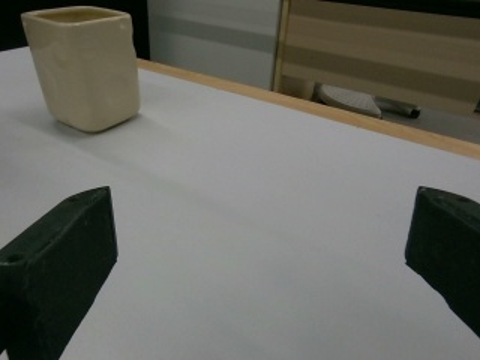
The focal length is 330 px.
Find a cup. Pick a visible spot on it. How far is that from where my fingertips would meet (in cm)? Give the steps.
Where the fingertips would meet: at (257, 198), depth ~ 11.2 cm
Cup: at (78, 36), depth ~ 28.0 cm
Forward = object depth - fingertip depth = 28.0 - 11.2 = 16.8 cm
Right of the fingertips ~ -14.1 cm
Down from the fingertips ~ -13.0 cm
Distance = sqrt(forward**2 + right**2 + down**2) = sqrt(16.8**2 + (-14.1)**2 + (-13.0)**2) = 25.5 cm
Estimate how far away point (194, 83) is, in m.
0.48
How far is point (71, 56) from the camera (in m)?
0.29
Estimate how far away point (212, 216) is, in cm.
24.4
